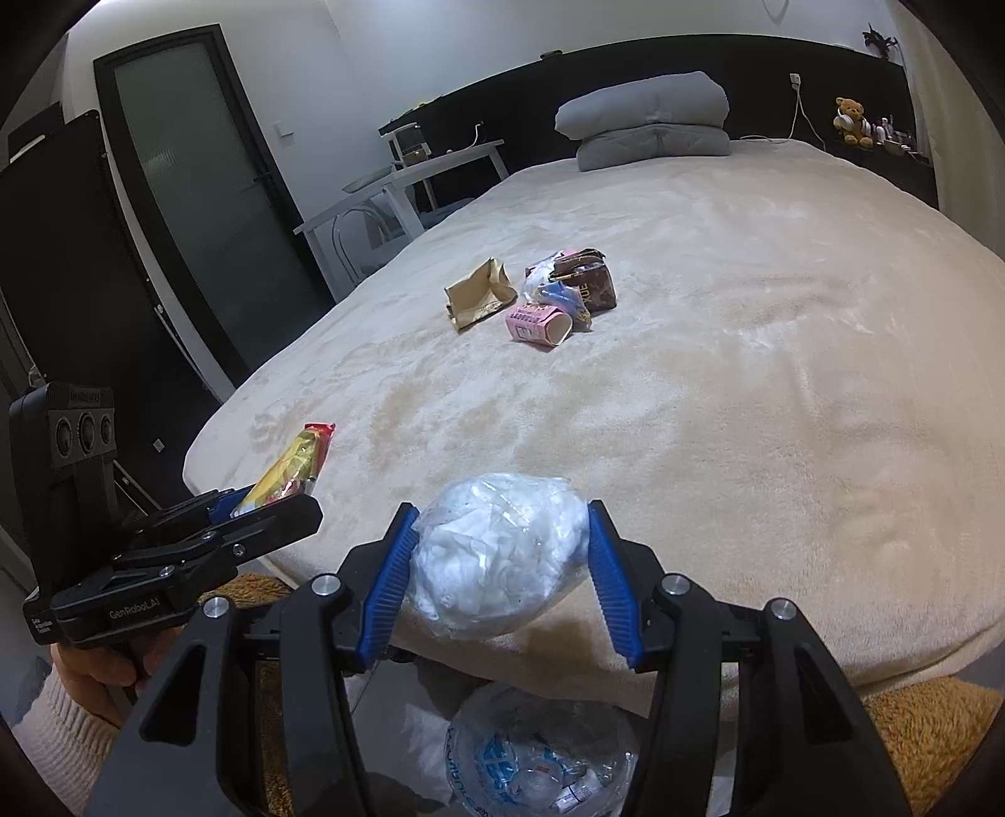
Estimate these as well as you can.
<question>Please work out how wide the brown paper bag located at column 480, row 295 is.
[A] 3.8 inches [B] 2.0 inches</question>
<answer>B</answer>
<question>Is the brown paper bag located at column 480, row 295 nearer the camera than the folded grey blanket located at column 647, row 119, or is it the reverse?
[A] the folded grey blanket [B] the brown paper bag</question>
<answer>B</answer>
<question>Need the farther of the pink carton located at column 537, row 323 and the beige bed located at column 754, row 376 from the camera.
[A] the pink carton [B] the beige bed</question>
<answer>A</answer>
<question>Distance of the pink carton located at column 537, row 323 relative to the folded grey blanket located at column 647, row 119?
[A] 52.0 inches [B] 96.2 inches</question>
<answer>A</answer>
